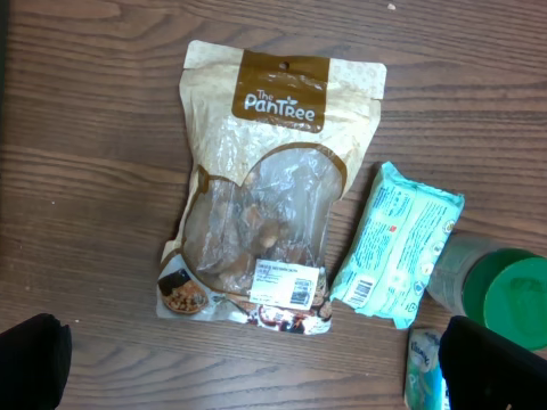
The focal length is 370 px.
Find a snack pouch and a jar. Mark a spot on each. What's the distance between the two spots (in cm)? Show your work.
Snack pouch: at (283, 112), depth ≈ 27.8 cm
Jar: at (498, 285), depth ≈ 24.2 cm
Gap across the image ≈ 18.5 cm
Depth gap = 27.8 - 24.2 = 3.6 cm
Total distance = √(gap across the image² + depth gap²) = √(18.5² + 3.6²) = 18.8 cm
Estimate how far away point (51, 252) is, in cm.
31.4
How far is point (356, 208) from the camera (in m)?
0.317
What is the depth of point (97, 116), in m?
0.302
